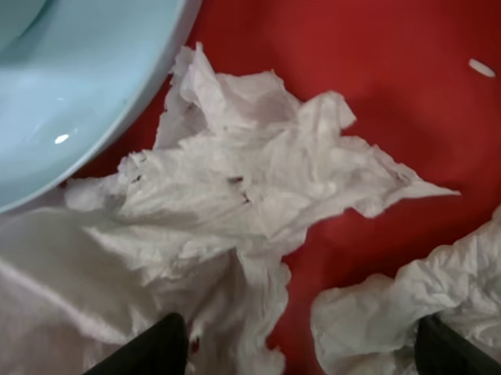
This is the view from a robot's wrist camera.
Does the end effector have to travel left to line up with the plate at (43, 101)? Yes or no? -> Yes
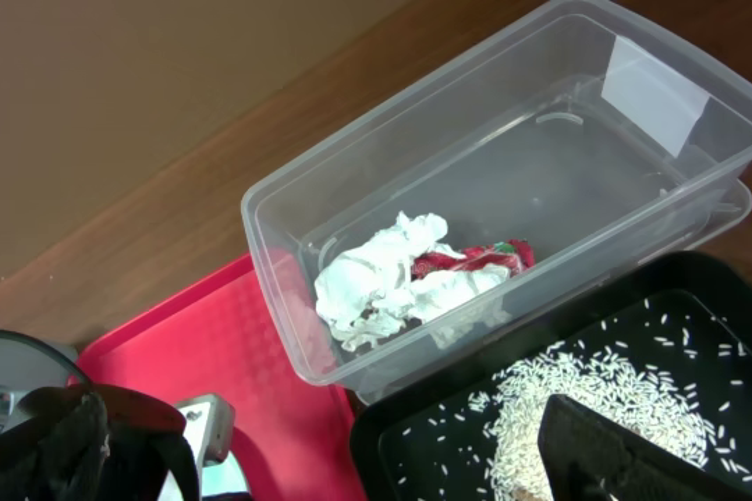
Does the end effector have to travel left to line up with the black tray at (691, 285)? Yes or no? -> No
